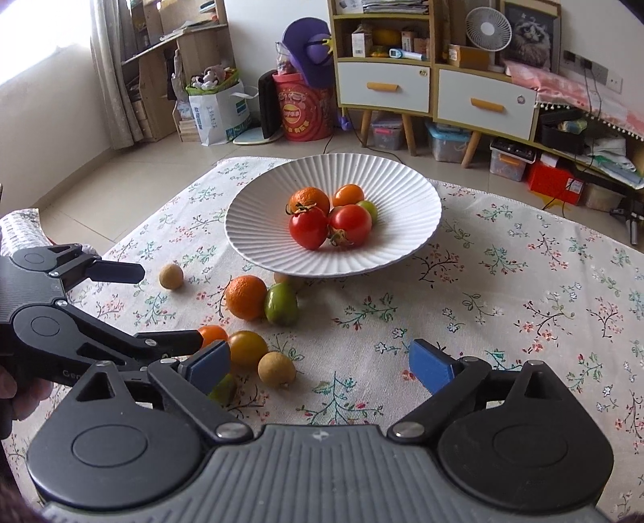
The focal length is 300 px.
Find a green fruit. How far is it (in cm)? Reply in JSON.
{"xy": [280, 304], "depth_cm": 22.3}
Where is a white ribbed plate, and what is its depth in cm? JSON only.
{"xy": [407, 202], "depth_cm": 28.7}
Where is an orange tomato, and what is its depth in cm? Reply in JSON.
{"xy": [347, 195], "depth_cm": 29.7}
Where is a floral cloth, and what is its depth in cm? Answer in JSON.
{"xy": [510, 284], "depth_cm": 23.8}
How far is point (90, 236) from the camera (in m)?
1.02
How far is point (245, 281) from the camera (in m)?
0.23
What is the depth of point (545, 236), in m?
0.27
